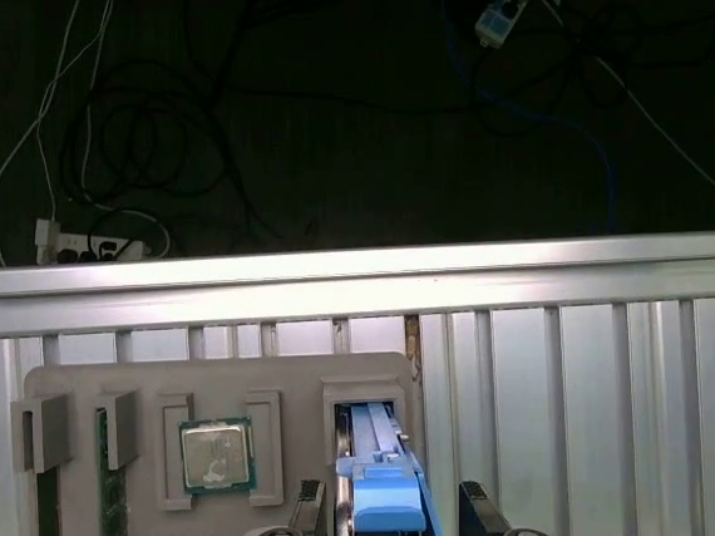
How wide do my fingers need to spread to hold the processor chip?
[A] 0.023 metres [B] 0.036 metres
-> B
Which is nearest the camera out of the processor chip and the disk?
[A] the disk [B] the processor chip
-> A
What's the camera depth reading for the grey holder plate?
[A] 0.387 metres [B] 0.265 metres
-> B
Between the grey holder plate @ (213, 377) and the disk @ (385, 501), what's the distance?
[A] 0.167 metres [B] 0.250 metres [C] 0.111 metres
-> A
